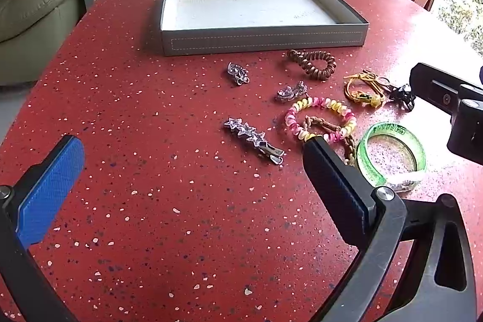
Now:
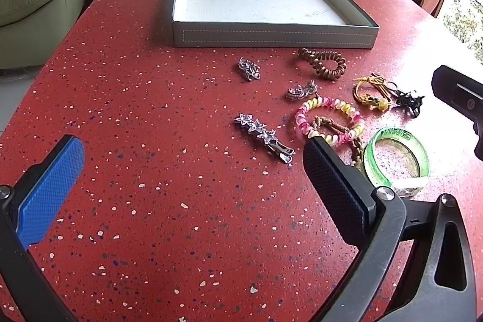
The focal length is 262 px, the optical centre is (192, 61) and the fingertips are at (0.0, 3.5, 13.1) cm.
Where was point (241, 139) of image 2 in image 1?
[231, 143]
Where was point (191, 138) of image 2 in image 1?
[182, 144]
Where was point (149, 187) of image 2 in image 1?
[141, 194]
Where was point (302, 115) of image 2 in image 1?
[292, 116]
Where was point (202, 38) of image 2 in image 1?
[190, 46]
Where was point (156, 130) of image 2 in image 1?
[147, 138]
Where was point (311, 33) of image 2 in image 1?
[300, 34]
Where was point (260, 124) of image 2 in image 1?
[249, 127]
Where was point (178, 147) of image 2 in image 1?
[169, 154]
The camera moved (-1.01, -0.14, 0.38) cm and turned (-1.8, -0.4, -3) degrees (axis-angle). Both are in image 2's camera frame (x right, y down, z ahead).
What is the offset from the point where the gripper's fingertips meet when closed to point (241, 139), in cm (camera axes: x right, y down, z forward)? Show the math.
Same point in image 1: (231, 143)
Lens distortion: small
With the camera's turn undone = (231, 143) rotated by (1.8, 0.4, 3) degrees = (228, 136)
Shift in x = 228 - 241 = -13 px
Pixels from centre = 228 - 192 = 36 px
Depth = (focal length × move right - pixels from centre × move ahead) / shift = (262 × (-1.01) - 36 × 0.38) / (-13) = (-264.62 - 13.68) / (-13) = -278.3 / (-13) = 21.4 cm
Right of the camera ≈ 4.2 cm
Down from the camera ≈ 6.7 cm
Offset = (right, down, depth) - fingertips = (4.2, 6.7, 21.4) - (0.0, 3.5, 13.1) = (4.2, 3.2, 8.3) cm
Would closing now pinch that exact spot? no
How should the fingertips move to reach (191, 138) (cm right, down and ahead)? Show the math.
Same point in image 1: (182, 144)
Lens distortion: too large to triangulate
Depth by eye ≈ 21.7 cm
Right of the camera = (x - centre x) × depth / focal length = (191 - 192) × 21.7 / 262 = -0.1 cm
Down from the camera = (y - centre y) × depth / focal length = (138 - 61) × 21.7 / 262 = 6.4 cm
Offset = (right, down, depth) - fingertips = (-0.1, 6.4, 21.7) - (0.0, 3.5, 13.1) = (-0.1, 2.9, 8.6) cm
Would closing now pinch that exact spot? no
